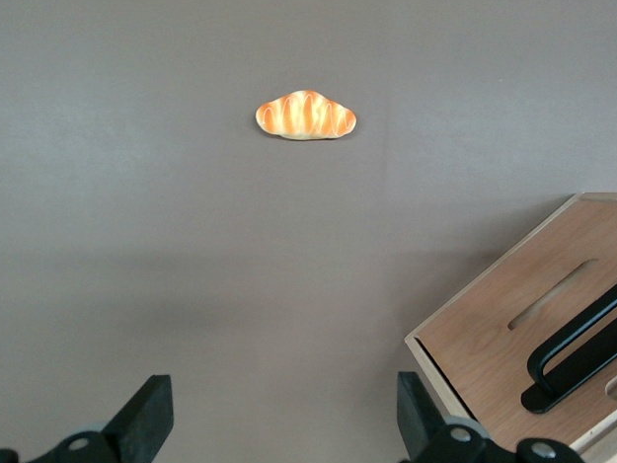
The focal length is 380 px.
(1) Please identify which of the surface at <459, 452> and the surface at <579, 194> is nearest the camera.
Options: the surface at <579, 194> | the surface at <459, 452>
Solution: the surface at <459, 452>
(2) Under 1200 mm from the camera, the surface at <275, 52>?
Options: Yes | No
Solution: Yes
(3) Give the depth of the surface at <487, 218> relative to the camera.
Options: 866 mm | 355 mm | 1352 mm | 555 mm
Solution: 555 mm
